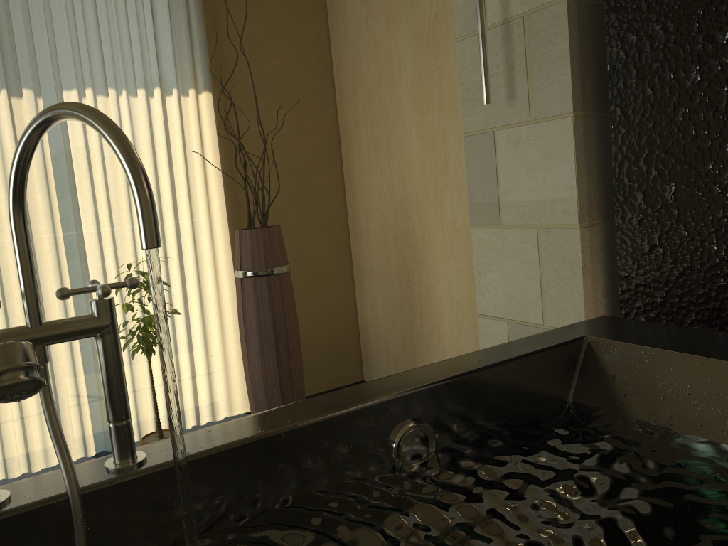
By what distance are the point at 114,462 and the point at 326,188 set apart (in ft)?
8.81

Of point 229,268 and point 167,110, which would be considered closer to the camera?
point 167,110

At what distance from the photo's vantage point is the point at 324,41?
11.1ft

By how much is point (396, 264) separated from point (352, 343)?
2.11ft

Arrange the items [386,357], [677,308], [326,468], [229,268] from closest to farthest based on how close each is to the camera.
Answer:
[326,468], [677,308], [229,268], [386,357]

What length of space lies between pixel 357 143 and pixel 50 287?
5.31ft

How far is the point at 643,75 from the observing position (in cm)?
156

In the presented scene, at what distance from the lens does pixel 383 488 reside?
37.2 inches

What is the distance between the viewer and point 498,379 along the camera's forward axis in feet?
3.75

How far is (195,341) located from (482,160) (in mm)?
1711

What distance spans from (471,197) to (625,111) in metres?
0.62

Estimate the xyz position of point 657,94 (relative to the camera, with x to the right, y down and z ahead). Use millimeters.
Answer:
(714, -409, 1531)

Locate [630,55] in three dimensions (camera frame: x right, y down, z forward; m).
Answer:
(0.67, -0.52, 1.58)

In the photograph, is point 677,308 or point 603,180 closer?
point 677,308

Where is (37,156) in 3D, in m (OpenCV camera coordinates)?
(-1.39, -0.46, 2.67)

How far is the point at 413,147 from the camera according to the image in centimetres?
291

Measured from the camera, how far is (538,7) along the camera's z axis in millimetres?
1778

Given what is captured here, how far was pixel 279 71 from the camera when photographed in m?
3.26

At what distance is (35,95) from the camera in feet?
8.67

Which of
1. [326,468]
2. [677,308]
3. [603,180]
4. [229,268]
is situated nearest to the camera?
[326,468]

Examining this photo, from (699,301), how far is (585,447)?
0.70 m

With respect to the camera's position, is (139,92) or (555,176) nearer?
(555,176)

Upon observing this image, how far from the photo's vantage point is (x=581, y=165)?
1.76 m
